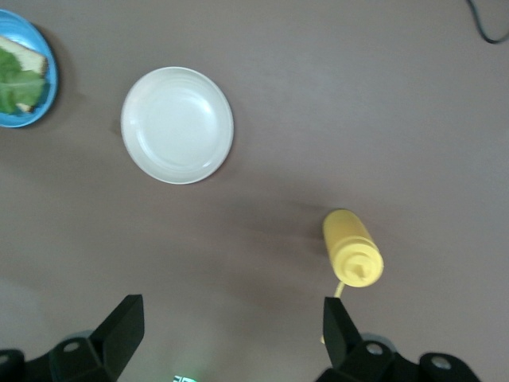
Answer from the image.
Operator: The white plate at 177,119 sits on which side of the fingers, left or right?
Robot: Left, that's it.
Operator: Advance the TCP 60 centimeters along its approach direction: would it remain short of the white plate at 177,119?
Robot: no
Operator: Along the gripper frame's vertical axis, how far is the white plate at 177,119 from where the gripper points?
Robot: You'd move 14.3 centimeters up.
